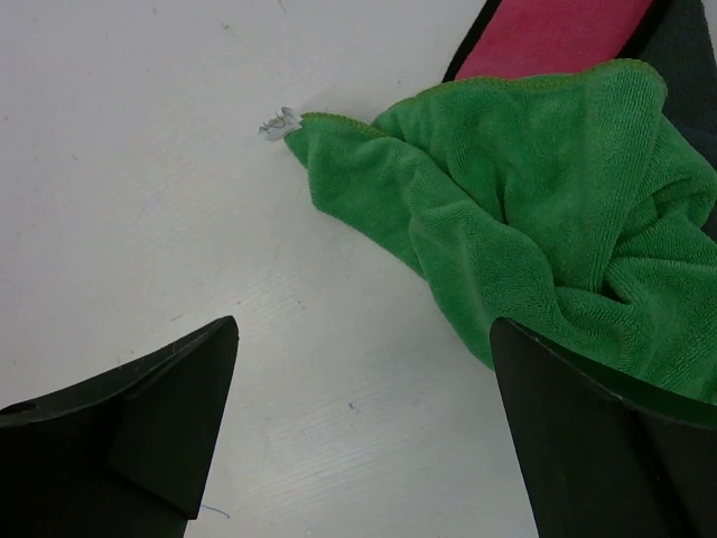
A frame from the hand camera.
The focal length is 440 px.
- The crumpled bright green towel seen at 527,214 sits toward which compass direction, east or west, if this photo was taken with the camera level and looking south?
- west
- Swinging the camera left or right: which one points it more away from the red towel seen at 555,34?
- left
